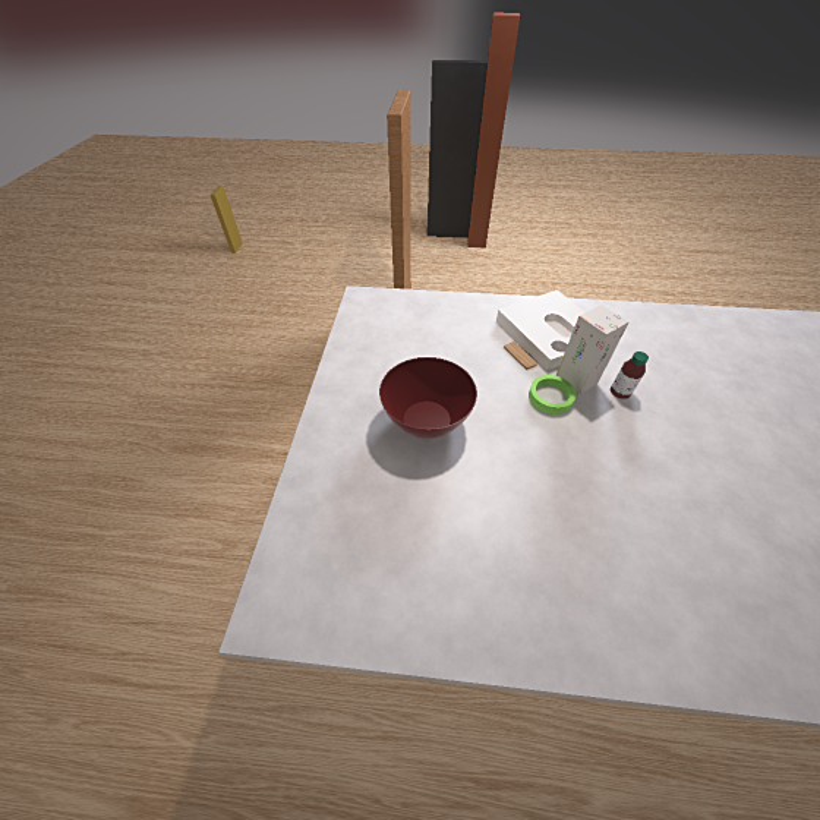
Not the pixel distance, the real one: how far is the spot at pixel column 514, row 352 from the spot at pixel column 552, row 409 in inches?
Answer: 7.8
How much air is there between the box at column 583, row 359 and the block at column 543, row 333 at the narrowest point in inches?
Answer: 0.7
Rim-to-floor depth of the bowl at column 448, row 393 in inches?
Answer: 3.6
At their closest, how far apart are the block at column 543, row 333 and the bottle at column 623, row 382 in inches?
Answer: 4.2
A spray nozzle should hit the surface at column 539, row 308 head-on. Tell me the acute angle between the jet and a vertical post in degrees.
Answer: 1
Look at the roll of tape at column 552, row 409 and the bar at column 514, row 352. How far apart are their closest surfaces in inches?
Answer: 1.9
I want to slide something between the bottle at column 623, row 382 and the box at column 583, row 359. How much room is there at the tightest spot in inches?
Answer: 1.1
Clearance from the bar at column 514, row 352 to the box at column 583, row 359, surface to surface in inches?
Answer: 2.1
